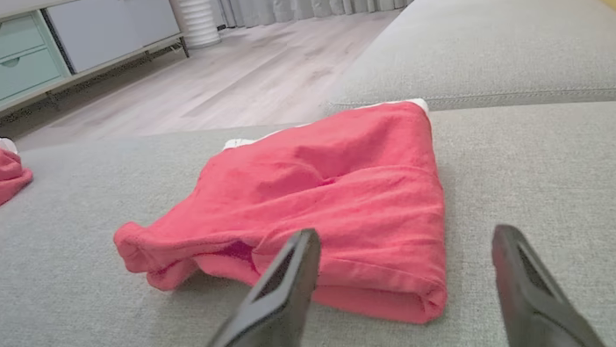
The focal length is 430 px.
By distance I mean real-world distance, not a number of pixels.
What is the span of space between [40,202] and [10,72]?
207.7 centimetres

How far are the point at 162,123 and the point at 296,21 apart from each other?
7.311 ft

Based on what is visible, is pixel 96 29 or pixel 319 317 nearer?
pixel 319 317

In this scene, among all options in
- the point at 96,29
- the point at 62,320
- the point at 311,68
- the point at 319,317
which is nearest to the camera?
the point at 319,317

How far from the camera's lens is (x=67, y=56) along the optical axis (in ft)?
7.92

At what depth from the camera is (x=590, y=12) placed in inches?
30.89

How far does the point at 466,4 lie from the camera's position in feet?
3.22

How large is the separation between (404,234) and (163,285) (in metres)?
0.13

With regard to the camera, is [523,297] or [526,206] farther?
[526,206]

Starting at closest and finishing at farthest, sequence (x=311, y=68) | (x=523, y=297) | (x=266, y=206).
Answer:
(x=523, y=297)
(x=266, y=206)
(x=311, y=68)

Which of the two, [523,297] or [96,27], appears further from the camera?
[96,27]

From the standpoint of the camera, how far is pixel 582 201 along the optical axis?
0.787 ft

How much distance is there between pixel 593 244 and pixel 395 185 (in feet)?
0.38

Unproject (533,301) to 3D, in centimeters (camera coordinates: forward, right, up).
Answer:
(7.3, 4.2, -2.4)

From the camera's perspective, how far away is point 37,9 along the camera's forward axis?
7.519ft

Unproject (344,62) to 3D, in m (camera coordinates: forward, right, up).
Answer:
(2.311, 0.195, 0.575)

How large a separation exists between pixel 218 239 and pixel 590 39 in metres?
0.68

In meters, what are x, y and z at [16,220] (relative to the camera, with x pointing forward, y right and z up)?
(0.414, -0.242, -0.041)

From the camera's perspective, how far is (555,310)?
70 millimetres

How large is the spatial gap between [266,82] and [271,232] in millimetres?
2098

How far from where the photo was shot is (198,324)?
9.42 inches

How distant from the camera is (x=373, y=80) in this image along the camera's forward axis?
681 millimetres

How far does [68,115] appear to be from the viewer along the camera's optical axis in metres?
2.44
